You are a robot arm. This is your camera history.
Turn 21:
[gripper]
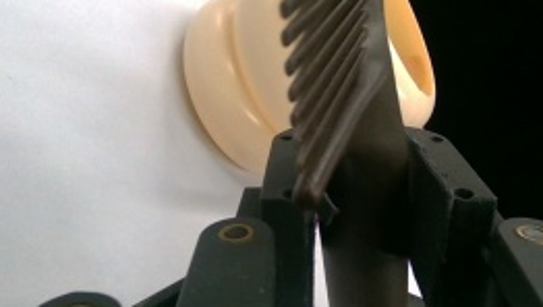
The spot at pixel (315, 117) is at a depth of 3in.
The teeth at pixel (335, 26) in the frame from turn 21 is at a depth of 3in.
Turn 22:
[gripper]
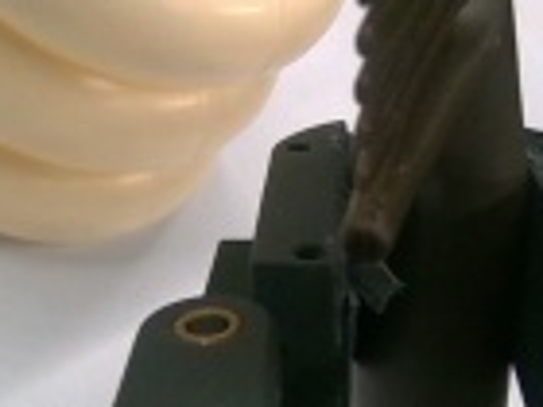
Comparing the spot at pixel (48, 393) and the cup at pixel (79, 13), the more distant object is the spot at pixel (48, 393).
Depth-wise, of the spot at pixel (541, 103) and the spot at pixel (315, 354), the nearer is the spot at pixel (315, 354).
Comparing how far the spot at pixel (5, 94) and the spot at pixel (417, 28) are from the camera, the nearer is the spot at pixel (417, 28).
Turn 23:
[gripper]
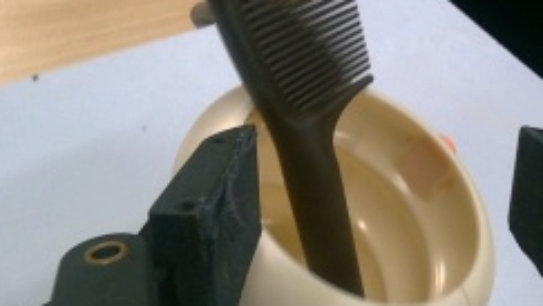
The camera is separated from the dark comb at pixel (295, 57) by 5in.
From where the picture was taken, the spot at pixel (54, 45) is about 12in away.
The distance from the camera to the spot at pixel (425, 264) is 7in.
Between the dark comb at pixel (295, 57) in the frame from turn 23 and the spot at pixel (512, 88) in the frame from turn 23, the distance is 14in.
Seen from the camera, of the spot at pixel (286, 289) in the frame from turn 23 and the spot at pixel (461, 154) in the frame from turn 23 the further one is the spot at pixel (461, 154) in the frame from turn 23.
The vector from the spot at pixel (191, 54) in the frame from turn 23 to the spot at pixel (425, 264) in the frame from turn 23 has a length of 8in.
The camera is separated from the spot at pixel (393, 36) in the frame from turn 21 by 10in.
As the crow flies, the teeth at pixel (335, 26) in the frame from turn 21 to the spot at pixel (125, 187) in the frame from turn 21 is 5in.
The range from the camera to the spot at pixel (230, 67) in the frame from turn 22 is 7in.
